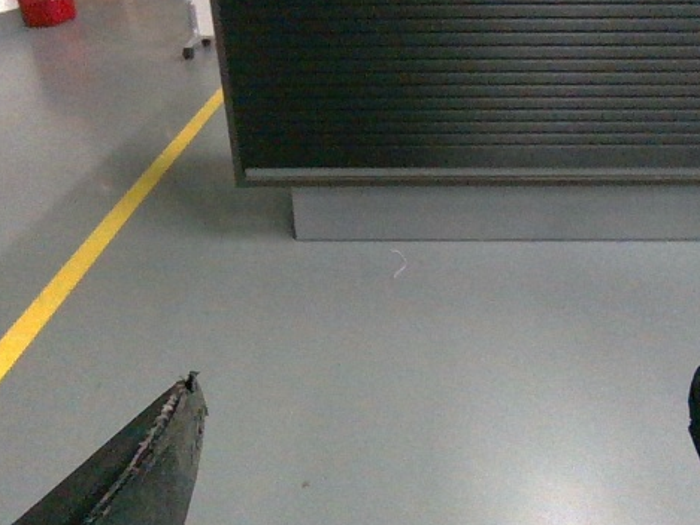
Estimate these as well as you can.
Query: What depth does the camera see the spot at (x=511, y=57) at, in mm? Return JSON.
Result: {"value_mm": 1016}
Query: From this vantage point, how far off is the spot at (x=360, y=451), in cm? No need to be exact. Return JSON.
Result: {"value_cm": 79}
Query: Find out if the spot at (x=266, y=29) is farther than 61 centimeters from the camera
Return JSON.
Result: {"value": true}
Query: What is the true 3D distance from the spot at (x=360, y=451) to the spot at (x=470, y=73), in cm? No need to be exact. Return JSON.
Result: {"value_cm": 66}
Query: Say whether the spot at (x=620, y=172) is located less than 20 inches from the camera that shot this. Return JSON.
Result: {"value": false}
